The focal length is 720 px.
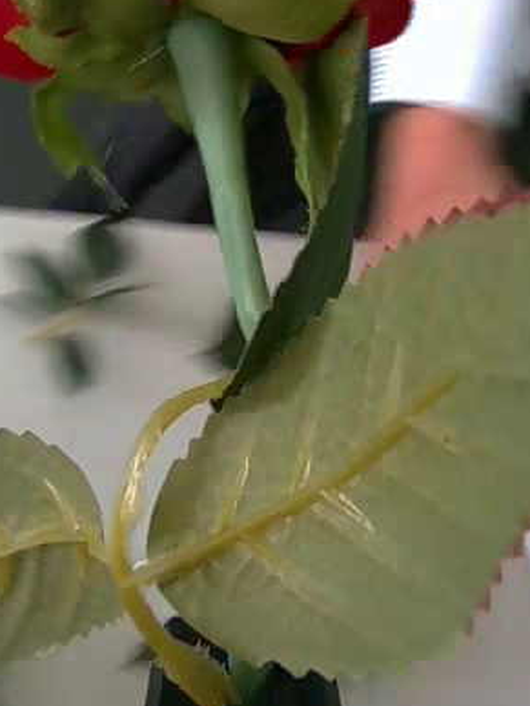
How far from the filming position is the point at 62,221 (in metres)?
0.55

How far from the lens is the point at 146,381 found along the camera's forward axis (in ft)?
1.75

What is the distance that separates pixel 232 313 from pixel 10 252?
190mm

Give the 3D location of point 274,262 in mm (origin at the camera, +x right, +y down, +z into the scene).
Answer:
(8, -86, 671)

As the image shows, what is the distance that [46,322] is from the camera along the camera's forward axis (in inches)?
19.73

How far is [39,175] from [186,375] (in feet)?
3.47

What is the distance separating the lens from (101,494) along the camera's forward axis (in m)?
0.48

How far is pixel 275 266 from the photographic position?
67.0cm

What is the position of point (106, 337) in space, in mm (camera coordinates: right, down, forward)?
(-117, -12, 528)

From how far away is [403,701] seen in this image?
56.2cm

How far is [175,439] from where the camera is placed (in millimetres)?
528

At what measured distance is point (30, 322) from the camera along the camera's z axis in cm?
49.4

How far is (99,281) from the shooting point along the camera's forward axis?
1.763 feet

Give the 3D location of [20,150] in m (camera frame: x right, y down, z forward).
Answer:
(-0.512, -0.426, 1.451)
